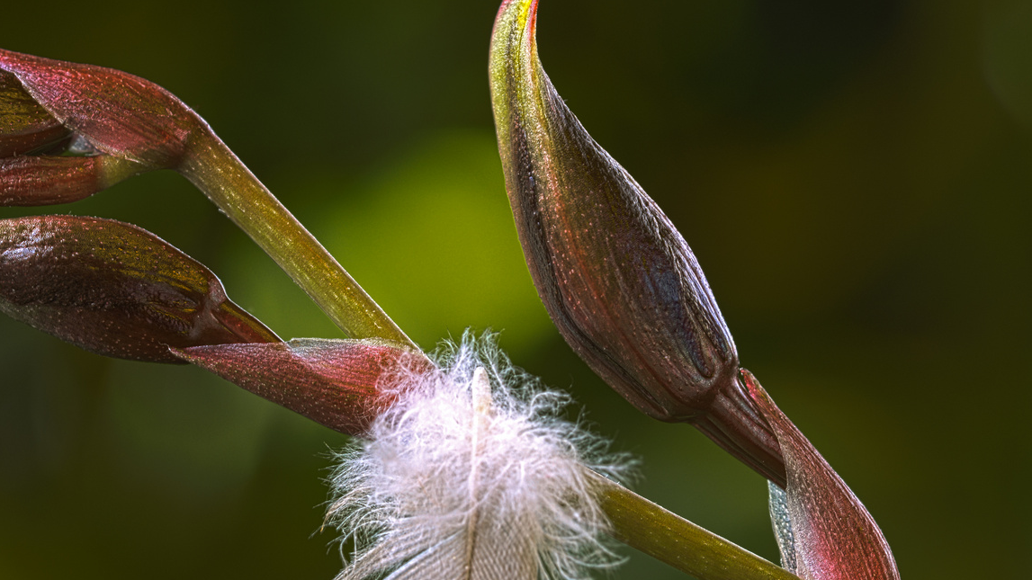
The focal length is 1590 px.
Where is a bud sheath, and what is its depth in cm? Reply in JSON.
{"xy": [613, 258], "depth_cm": 6.9}
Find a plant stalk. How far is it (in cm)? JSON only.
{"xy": [285, 239], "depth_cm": 7.3}
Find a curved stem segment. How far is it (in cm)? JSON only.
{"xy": [712, 559], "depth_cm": 7.0}
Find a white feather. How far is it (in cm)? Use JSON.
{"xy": [453, 564], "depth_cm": 7.3}
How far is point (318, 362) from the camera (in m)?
0.07
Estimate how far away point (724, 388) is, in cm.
7.1
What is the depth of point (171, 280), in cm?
7.3
